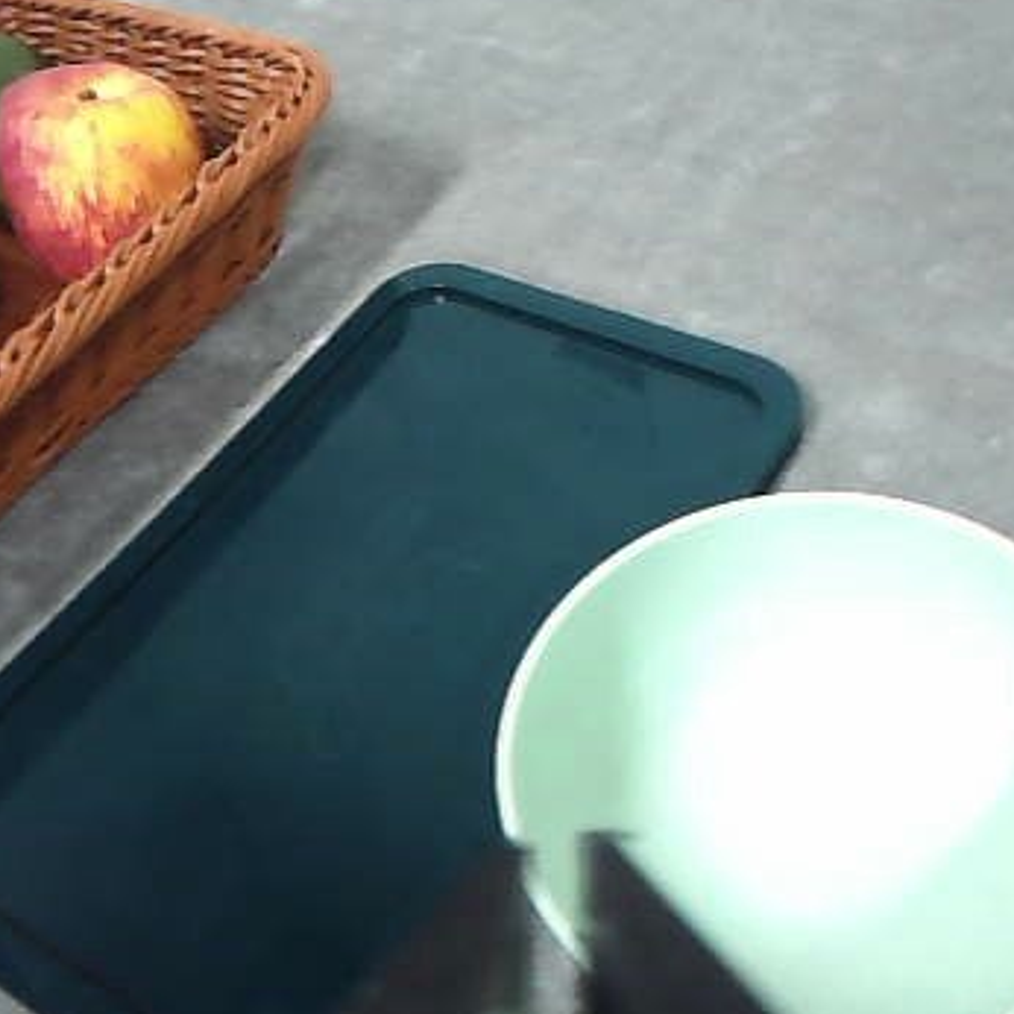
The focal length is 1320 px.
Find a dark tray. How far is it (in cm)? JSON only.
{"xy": [218, 786], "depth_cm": 35.4}
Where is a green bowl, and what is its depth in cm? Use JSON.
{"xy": [851, 719], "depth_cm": 34.6}
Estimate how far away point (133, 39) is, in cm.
49.9
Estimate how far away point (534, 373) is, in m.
0.44
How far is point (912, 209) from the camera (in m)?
0.46
